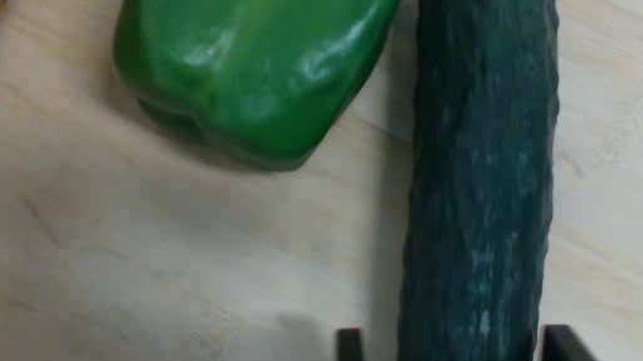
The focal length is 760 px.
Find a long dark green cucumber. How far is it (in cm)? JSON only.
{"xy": [475, 230], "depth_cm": 19.7}
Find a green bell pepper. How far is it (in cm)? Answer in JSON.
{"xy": [249, 53], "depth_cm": 18.1}
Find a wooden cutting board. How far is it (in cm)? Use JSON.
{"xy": [117, 291], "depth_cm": 22.6}
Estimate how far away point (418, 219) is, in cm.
20.8
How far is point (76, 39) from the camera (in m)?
0.23
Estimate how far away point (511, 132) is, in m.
0.20
